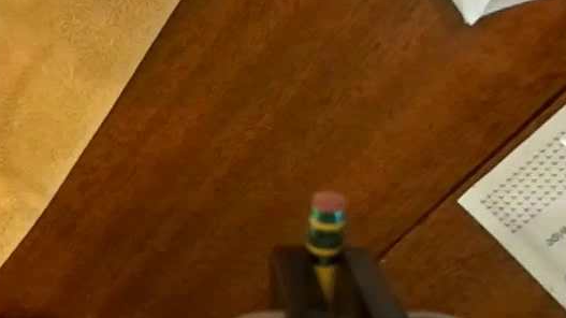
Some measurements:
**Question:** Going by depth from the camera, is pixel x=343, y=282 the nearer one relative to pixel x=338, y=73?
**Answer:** yes

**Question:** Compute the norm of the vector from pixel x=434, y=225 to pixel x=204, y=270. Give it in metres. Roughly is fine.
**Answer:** 0.12 metres

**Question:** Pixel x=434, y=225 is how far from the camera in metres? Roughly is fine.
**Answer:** 0.39 metres

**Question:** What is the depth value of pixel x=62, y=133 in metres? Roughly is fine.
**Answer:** 0.44 metres

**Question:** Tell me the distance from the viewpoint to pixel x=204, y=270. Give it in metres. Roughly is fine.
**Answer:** 0.43 metres

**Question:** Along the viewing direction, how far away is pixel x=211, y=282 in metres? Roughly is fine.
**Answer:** 0.43 metres

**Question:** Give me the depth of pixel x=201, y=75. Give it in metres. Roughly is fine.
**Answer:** 0.41 metres

